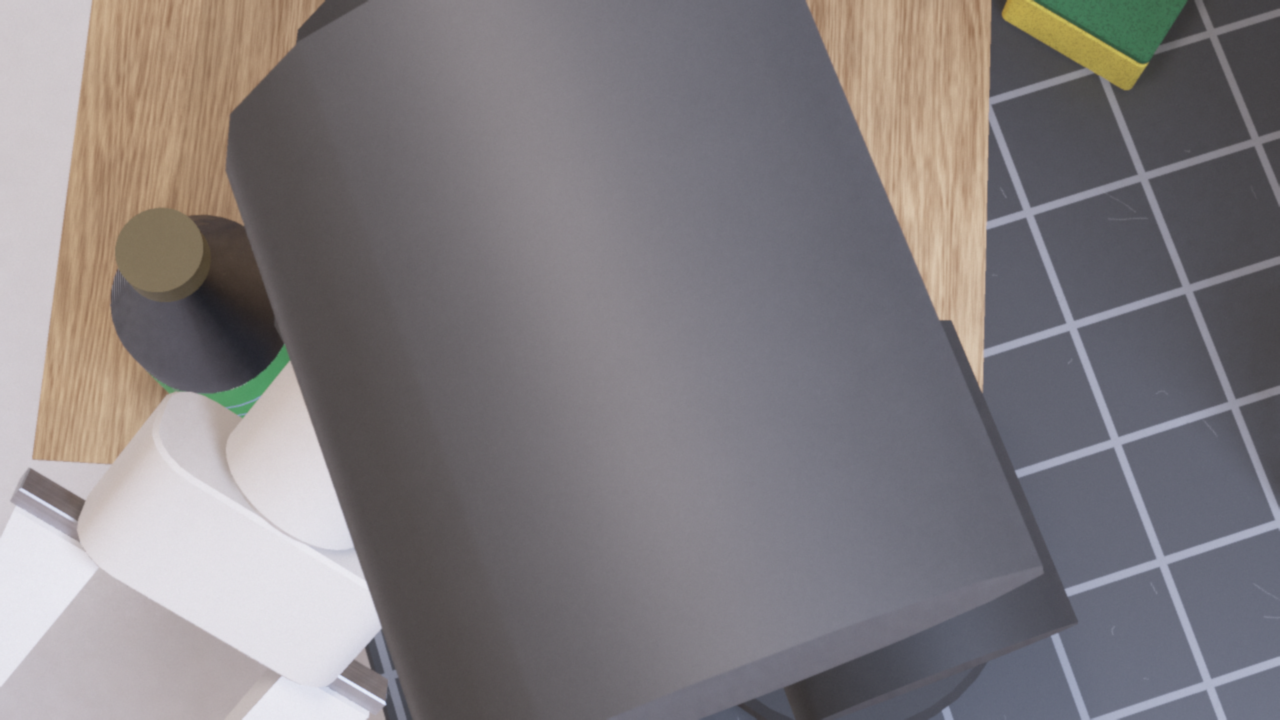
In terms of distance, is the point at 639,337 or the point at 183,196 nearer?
the point at 639,337

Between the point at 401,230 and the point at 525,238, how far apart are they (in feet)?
0.068

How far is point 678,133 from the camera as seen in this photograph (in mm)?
303

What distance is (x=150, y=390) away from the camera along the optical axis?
0.895m

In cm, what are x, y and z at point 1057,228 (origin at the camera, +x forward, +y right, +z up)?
(91.5, 18.6, 5.9)

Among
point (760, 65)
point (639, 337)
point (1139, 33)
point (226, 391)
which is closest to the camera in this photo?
point (639, 337)

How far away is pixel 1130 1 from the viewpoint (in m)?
0.899

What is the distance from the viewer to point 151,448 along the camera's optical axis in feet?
1.861

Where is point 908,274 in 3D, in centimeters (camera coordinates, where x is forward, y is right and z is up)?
(32.3, 4.2, 1.3)

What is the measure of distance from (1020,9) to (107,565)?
1.688 feet

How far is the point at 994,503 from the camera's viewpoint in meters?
0.312

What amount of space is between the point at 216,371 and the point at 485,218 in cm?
46.7

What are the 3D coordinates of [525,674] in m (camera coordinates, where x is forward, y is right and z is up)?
(0.292, -0.016, -0.045)

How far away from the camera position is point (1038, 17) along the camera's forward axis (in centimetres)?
91.5

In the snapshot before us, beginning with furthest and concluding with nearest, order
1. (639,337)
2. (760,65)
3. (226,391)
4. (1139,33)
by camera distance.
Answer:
1. (1139,33)
2. (226,391)
3. (760,65)
4. (639,337)

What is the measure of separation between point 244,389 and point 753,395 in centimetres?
51.2

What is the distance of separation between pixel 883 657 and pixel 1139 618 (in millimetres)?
244

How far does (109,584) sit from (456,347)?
142.4 cm

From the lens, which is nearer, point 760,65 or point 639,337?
point 639,337

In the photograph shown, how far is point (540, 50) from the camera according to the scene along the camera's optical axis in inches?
11.97

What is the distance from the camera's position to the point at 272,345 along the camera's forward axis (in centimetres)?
76.1

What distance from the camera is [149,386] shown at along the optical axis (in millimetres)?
895

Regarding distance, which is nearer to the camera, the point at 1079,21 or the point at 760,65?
the point at 760,65
